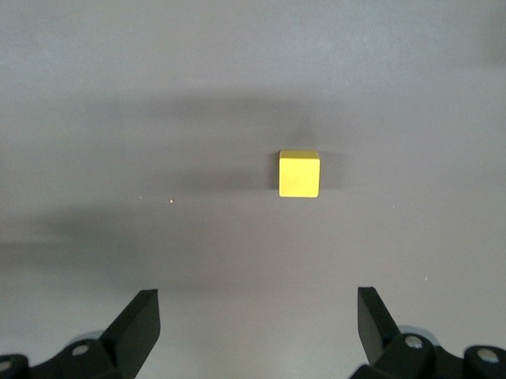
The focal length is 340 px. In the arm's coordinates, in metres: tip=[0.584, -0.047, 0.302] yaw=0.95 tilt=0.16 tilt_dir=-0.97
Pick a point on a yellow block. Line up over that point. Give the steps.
Yellow block: at (299, 165)
Going straight down, the gripper lands at: (281, 164)
Offset right in the picture ≈ 0.023 m
Offset up in the picture ≈ -0.002 m
Picture right, in the arm's axes = (cos(yaw), sin(yaw)) = (cos(0.95), sin(0.95)) = (0.582, 0.813)
Picture up, in the arm's axes = (-sin(yaw), cos(yaw)) = (-0.813, 0.582)
Move = offset right × picture right + offset up × picture up = 0.023 × (0.582, 0.813) + (-0.002) × (-0.813, 0.582) = (0.015, 0.018) m
New position = tip + move = (0.584, -0.047) + (0.015, 0.018) = (0.599, -0.029) m
Length of the move = √(0.015² + 0.018²) = 0.023 m
Lined up before moving (within 0.02 m)? 0.023 ≥ 0.02, so no
